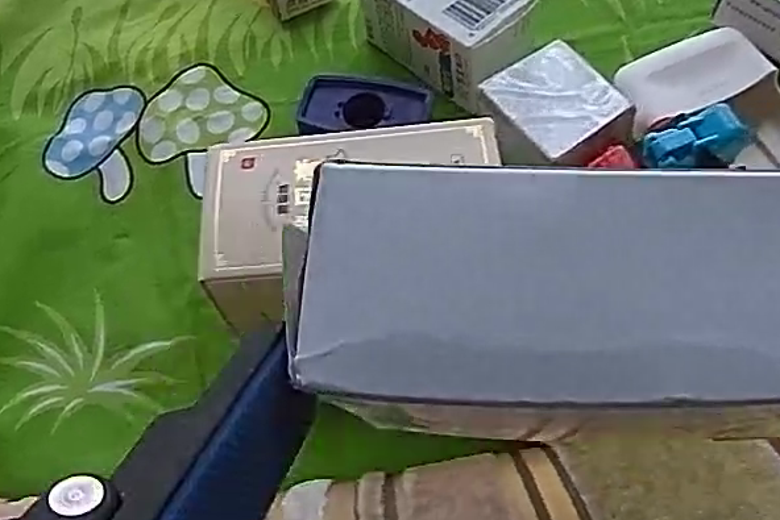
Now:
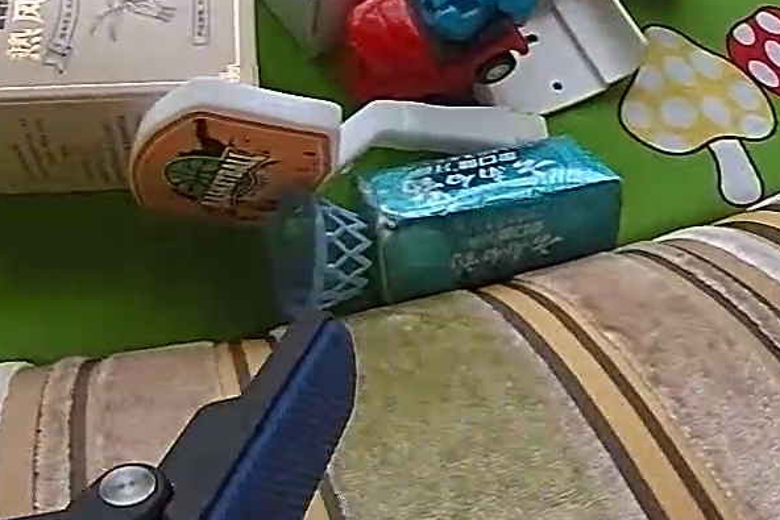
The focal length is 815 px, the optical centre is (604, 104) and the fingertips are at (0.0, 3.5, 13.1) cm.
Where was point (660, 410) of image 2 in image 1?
out of view
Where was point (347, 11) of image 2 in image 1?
[581, 168]
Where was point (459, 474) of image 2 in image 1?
out of view
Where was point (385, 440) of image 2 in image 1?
[647, 516]
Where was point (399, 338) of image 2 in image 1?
[654, 437]
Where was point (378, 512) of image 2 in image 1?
out of view
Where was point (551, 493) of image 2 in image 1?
out of view
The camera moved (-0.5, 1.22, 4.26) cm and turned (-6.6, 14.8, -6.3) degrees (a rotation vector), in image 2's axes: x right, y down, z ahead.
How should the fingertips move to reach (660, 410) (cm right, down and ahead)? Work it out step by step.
Same point in image 1: out of view, so can't triangulate
Depth ~ 15.7 cm
Right of the camera ~ 1.1 cm
Down from the camera ~ 6.2 cm
From the fingertips = (right, down, depth) - fingertips = (1.1, 6.2, 15.7) - (0.0, 3.5, 13.1) = (1.1, 2.7, 2.6) cm
Would the fingertips close on that exact spot? no
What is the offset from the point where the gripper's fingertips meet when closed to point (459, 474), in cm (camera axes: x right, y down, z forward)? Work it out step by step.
Same point in image 1: out of view, so can't triangulate
Depth ~ 13.7 cm
Right of the camera ~ -2.7 cm
Down from the camera ~ 6.8 cm
From the fingertips = (right, down, depth) - fingertips = (-2.7, 6.8, 13.7) - (0.0, 3.5, 13.1) = (-2.7, 3.3, 0.6) cm
Would the fingertips close on that exact spot? no
